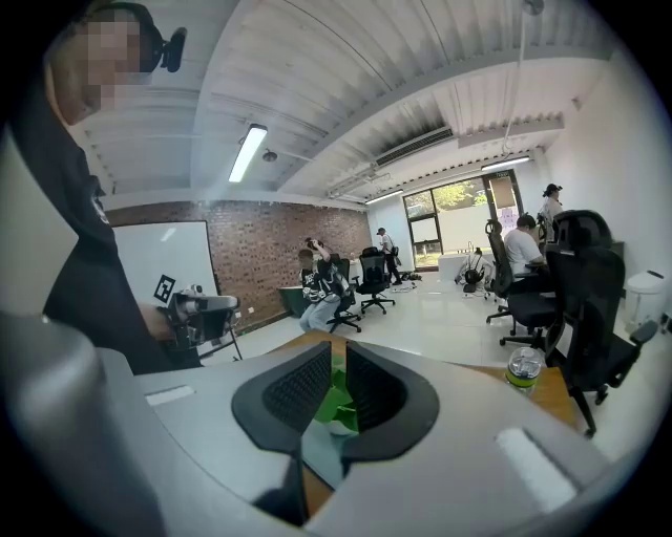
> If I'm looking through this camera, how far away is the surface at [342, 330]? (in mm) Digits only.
2192
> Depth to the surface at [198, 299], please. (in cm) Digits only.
23.5
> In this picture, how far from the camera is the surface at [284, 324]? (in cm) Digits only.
276.6
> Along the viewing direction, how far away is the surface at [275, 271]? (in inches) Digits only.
121.8
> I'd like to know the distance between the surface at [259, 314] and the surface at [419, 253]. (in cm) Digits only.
482.1
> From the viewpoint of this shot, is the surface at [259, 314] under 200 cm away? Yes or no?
no
